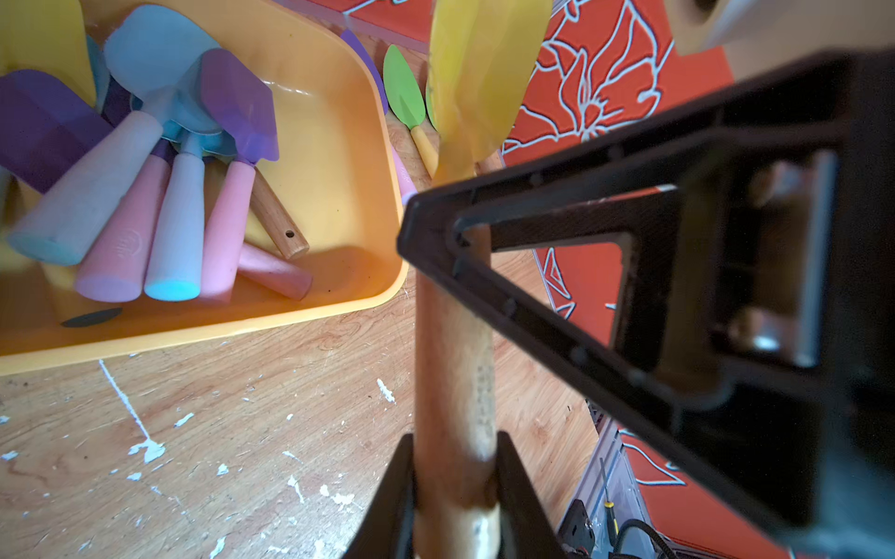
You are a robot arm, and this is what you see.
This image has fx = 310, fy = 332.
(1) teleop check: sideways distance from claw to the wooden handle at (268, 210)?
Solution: Left: 15.3 centimetres
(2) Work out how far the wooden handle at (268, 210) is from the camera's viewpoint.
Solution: 26.0 centimetres
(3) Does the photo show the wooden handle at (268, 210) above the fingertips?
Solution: Yes
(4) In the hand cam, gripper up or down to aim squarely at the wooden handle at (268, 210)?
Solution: Up
